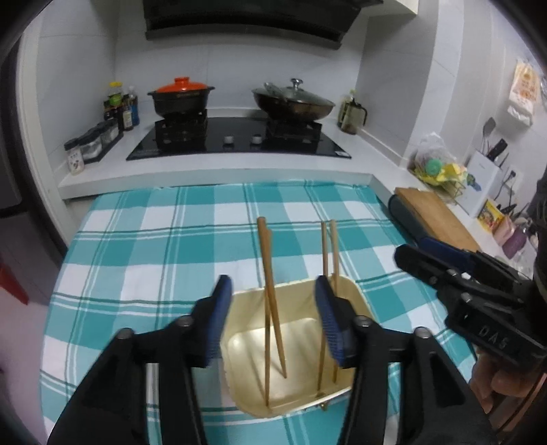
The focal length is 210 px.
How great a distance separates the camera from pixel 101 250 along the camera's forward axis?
33.8cm

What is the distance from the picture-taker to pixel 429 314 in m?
0.322

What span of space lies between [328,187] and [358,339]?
1.877 feet

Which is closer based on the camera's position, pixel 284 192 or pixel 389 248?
pixel 389 248

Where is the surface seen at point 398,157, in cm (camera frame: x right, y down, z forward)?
(52.5, -28.5, 73.1)

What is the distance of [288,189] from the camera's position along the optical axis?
22.35 inches

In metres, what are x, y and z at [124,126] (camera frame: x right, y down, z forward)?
(-0.658, -0.450, 0.696)

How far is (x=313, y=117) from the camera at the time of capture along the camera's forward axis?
681 mm

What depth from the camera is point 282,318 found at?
28.0 cm

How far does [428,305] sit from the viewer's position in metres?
0.339

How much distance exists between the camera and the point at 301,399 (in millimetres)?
212

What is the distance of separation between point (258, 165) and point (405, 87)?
720mm

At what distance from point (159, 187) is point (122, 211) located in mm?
122

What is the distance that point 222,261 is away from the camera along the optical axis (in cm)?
37.4

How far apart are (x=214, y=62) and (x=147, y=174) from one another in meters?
0.671

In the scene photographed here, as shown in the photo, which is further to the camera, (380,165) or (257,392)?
(380,165)

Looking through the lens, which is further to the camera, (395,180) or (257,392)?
(395,180)

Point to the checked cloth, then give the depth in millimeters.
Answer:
[164,246], 377 millimeters

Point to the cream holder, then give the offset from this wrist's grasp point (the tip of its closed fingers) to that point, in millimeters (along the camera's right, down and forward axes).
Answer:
(291,346), offset (29, 140, 143)
